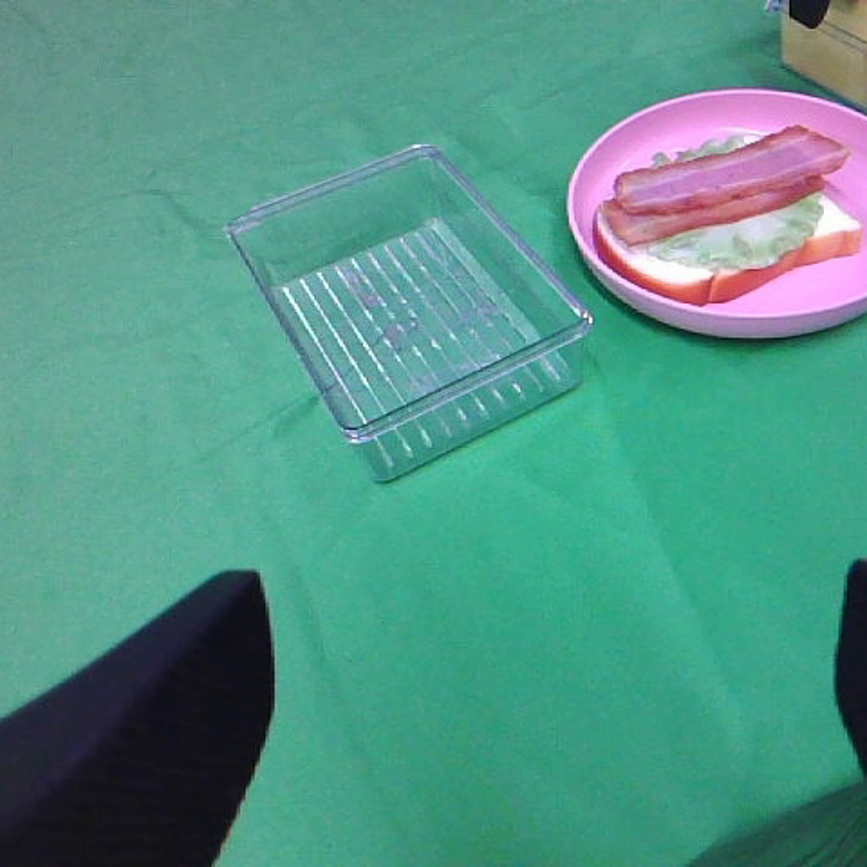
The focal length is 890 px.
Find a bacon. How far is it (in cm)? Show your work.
Pixel: (793, 154)
Endpoints: (619, 203), (839, 142)
Apparent size = sqrt((839 - 619)^2 + (203 - 142)^2) = 228 px
Real size ≈ 13.6 cm
Depth = focal length * real size / apparent size = 890 * 13.6 / 228 = 53.1 cm
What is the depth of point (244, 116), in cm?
67.0
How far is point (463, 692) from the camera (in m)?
0.37
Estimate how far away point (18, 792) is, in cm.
6.9
